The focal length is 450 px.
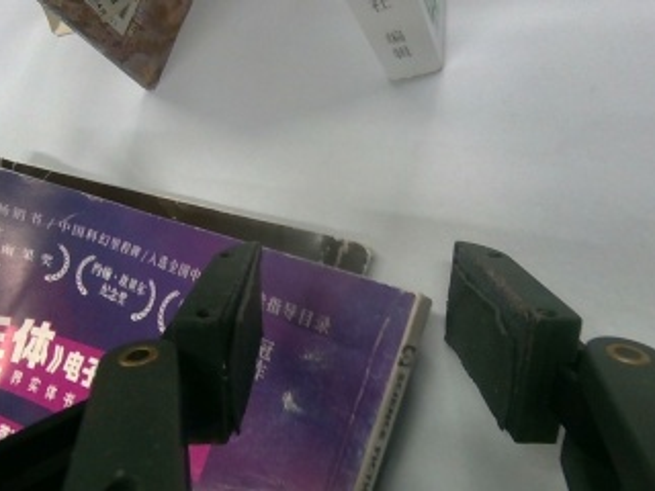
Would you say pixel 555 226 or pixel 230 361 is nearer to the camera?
pixel 230 361

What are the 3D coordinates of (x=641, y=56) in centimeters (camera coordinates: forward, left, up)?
(10.6, -7.4, 4.5)

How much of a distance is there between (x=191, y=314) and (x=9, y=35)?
0.321 meters

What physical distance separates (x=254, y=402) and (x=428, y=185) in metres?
0.072

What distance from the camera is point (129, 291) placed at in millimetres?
135

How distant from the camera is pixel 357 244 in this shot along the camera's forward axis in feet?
0.399

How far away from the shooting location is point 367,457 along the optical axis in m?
0.102

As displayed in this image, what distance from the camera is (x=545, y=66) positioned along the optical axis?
11.6 centimetres

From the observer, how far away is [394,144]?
130 mm

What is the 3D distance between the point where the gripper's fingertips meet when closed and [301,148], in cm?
5.3

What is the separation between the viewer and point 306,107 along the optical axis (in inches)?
5.88

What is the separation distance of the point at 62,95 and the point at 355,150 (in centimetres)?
18.3

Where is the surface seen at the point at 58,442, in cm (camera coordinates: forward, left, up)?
(6.2, 3.8, -2.8)

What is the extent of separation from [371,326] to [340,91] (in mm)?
81

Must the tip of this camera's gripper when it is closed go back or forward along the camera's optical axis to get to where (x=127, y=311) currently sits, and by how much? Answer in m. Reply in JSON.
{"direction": "forward", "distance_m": 0.020}

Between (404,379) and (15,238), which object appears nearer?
(404,379)

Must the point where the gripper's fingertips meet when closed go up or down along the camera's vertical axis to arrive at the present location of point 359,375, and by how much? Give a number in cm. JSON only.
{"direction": "down", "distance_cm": 2.2}

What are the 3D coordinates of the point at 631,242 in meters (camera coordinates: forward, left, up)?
(0.098, -0.066, 0.001)

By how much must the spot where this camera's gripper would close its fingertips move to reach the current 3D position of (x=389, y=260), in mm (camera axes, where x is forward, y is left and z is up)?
(9, -11, 3)

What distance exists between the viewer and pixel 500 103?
11.9 centimetres

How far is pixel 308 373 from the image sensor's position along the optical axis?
0.314ft

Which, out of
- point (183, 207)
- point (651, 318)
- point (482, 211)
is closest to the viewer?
point (651, 318)

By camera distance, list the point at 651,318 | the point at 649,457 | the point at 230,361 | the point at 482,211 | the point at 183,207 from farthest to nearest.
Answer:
the point at 183,207 > the point at 482,211 > the point at 651,318 > the point at 230,361 > the point at 649,457

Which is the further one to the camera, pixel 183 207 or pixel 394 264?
pixel 183 207

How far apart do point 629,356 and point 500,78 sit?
8.3cm

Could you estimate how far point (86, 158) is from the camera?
0.668 feet

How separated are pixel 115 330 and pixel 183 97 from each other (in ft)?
0.326
